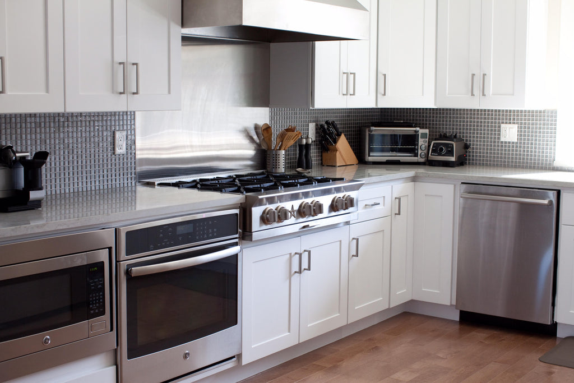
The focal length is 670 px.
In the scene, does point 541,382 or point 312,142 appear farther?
point 312,142

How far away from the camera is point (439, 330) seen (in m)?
3.99

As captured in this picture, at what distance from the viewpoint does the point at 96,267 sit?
2.36 meters

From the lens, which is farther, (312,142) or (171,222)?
(312,142)

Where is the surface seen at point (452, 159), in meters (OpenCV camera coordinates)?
(1.08, -0.21, 4.35)

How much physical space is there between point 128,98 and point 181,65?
0.69 metres

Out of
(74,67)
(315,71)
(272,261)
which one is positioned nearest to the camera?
(74,67)

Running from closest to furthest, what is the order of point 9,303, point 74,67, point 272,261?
point 9,303 → point 74,67 → point 272,261

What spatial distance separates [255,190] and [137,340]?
0.88 m

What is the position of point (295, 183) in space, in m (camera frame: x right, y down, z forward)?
(0.04, -0.04, 3.31)

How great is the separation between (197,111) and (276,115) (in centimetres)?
67

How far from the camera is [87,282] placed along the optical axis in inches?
92.6

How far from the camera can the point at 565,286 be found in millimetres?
3705

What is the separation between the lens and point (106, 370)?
8.11 ft

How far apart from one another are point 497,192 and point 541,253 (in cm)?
42

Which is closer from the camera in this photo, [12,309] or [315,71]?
[12,309]

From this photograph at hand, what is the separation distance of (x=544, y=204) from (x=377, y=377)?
1.36m

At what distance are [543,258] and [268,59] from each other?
1946mm

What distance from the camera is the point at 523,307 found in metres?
3.83

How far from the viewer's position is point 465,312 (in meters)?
4.16

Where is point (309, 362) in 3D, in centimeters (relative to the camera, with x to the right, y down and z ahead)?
(12, 88, 344)

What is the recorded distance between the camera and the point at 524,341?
3787 mm

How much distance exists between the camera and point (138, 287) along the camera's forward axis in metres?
2.52
